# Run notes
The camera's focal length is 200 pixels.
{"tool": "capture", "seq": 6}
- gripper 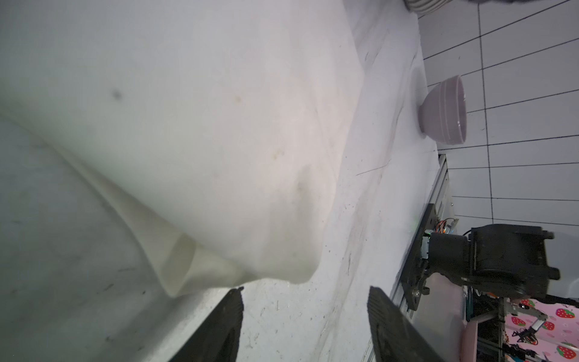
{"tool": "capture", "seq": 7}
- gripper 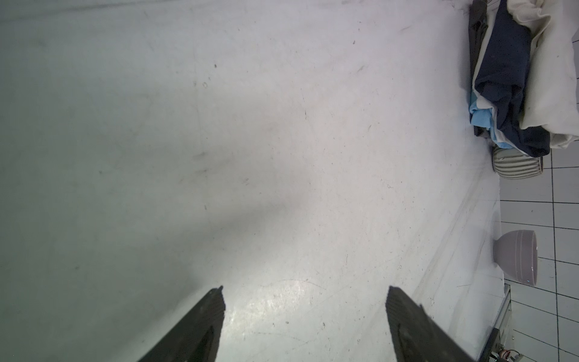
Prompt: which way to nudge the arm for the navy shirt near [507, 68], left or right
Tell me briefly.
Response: Confirmed: right.

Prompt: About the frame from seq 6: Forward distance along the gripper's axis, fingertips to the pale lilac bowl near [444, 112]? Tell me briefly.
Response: About 29.4 centimeters, forward only.

